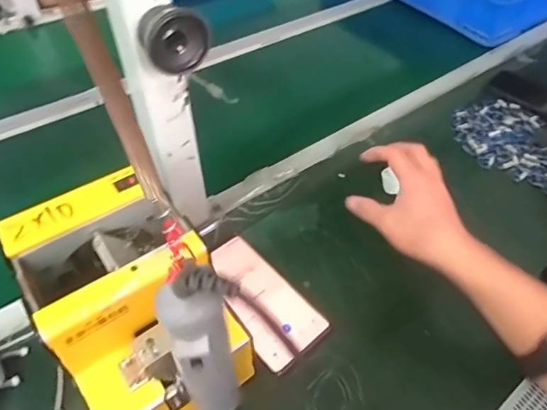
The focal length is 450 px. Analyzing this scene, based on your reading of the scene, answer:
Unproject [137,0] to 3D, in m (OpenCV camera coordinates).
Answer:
(-0.104, -0.158, 0.351)

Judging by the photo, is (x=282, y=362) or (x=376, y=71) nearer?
(x=282, y=362)

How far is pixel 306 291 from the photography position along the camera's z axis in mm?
507

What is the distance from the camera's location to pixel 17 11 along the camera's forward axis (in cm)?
93.6

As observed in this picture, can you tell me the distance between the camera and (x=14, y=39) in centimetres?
96.7

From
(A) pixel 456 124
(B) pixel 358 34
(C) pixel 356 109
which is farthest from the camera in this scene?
(C) pixel 356 109

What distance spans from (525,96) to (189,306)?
0.726m

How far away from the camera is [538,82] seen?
0.761 meters

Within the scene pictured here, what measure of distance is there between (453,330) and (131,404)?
1.017 ft

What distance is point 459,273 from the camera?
0.398 m

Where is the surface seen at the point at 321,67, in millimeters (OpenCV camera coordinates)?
(136, -386, 1236)

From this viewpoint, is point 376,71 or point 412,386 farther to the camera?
point 376,71

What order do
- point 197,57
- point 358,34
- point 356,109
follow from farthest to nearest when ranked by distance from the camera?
point 356,109, point 358,34, point 197,57

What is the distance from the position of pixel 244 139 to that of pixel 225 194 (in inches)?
29.14

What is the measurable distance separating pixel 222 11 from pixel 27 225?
0.985 metres

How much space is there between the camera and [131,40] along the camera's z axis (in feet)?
1.232

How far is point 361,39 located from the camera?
1.152m

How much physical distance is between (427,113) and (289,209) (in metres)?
0.290

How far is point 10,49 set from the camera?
97.1 cm

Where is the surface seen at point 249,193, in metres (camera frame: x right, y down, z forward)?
(-0.030, -0.016, 0.596)

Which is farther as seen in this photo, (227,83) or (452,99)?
(227,83)

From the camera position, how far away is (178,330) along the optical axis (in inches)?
9.05

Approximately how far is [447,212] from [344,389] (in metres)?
0.192
